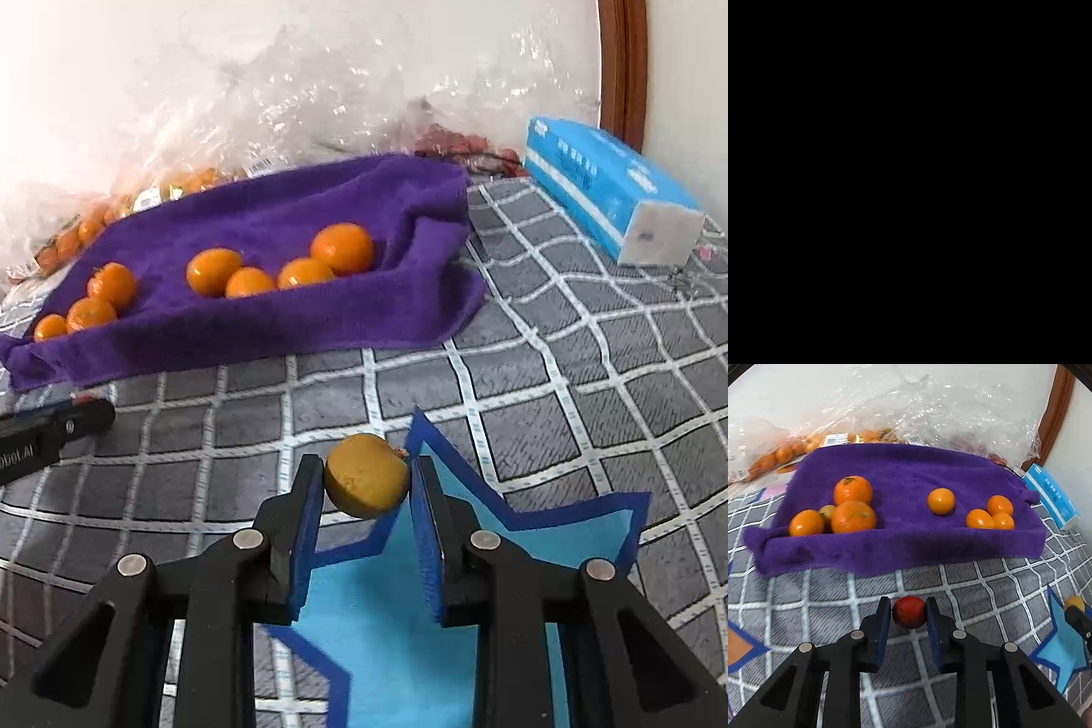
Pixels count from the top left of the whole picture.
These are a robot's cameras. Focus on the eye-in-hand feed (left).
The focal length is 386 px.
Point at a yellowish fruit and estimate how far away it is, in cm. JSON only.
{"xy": [367, 483], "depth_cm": 11.0}
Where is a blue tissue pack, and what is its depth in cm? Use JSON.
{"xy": [609, 188], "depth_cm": 20.3}
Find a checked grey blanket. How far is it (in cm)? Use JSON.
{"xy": [640, 394], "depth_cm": 15.4}
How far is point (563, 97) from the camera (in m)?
0.321
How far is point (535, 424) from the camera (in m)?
0.156
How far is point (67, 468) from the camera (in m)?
0.177
